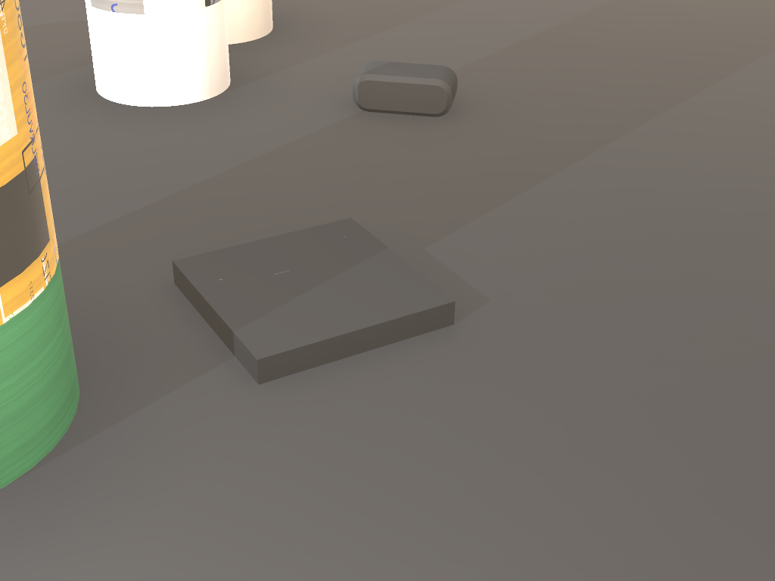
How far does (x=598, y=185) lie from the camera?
395 mm

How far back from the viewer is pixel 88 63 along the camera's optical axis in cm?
50.8

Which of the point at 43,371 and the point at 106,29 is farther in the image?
the point at 106,29

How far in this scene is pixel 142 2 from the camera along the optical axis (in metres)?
0.437

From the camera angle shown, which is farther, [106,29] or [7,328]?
[106,29]

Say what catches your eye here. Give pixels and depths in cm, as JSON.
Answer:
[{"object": "charger", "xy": [405, 88], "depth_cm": 44.8}]

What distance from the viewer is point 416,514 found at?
239 millimetres

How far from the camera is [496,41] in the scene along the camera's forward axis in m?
0.550

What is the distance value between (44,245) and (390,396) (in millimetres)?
94

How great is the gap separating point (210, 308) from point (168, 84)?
18.5 centimetres

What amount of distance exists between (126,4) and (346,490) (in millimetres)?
271

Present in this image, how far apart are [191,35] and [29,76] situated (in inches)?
8.86

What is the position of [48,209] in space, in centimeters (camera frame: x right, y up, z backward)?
(-7.8, 1.9, -24.7)

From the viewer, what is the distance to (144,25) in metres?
0.442

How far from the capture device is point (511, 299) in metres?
0.322

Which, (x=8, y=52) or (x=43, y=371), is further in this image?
(x=43, y=371)

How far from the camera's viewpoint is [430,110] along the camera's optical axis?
45.1 centimetres

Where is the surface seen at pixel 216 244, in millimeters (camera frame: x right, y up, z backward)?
(-56, 15, -350)
